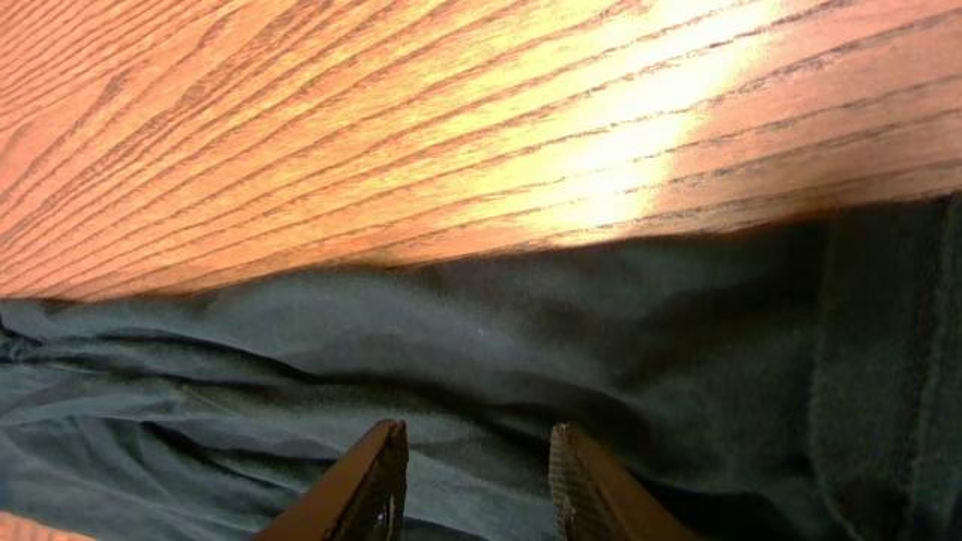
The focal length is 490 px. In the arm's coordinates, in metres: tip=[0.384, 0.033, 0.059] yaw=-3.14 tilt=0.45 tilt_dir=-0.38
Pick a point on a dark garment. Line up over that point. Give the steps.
Dark garment: at (746, 355)
Going straight down, the gripper lands at: (556, 339)
Offset right in the picture ~ 0.050 m
Offset up in the picture ~ 0.005 m, after correcting for the viewing angle (in raw pixels, the point is below the landing spot)
Picture right, in the arm's axes = (cos(yaw), sin(yaw)) = (cos(-3.14), sin(-3.14)) = (-1.000, -0.002)
Picture up, in the arm's axes = (-sin(yaw), cos(yaw)) = (0.002, -1.000)
Move = offset right * picture right + offset up * picture up = 0.050 * (-1.000, -0.002) + 0.005 * (0.002, -1.000) = (-0.050, -0.005) m
New position = tip + move = (0.384, 0.033) + (-0.050, -0.005) = (0.334, 0.028) m
Length of the move = sqrt((-0.050)**2 + (-0.005)**2) = 0.050 m
Already lined up (within 0.02 m)? 0.050 >= 0.02, so no
